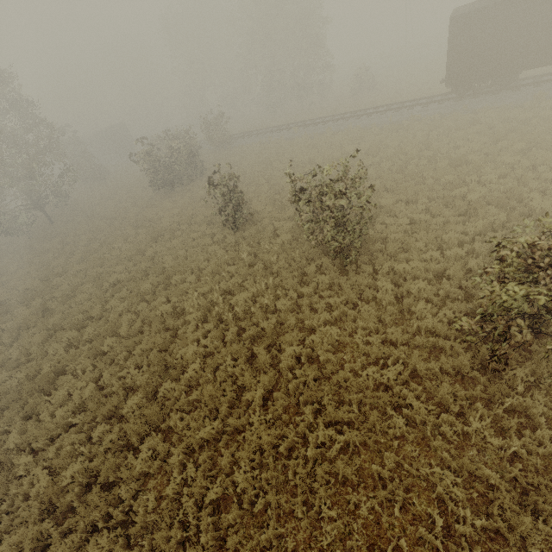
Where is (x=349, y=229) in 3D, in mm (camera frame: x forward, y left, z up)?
(9219, -2463, 1541)

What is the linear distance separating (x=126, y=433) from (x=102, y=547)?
2.22 metres

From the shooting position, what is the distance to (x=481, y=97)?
18.5m

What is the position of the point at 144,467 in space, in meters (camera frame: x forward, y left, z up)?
(6.88, 3.28, -4.79)

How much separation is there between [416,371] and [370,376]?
1.22m

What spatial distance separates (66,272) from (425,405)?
20.6m

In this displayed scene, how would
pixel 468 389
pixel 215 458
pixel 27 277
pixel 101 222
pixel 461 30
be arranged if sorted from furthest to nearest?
pixel 101 222, pixel 27 277, pixel 461 30, pixel 215 458, pixel 468 389

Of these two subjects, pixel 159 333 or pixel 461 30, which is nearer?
pixel 159 333

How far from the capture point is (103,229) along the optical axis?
2258 cm

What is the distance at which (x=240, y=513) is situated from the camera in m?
5.79

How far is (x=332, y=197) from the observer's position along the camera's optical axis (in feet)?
28.8

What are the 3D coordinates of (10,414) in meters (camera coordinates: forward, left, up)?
(9.49, 9.12, -4.76)

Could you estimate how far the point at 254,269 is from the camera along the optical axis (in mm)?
11867

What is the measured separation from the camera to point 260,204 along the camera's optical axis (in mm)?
16844

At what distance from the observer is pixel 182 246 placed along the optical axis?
51.6 feet

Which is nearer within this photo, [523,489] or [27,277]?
[523,489]

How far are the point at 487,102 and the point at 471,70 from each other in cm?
228

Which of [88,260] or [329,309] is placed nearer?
[329,309]

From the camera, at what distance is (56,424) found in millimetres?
8609

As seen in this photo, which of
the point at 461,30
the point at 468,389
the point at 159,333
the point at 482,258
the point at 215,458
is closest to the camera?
the point at 468,389

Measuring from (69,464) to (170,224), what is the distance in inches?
581
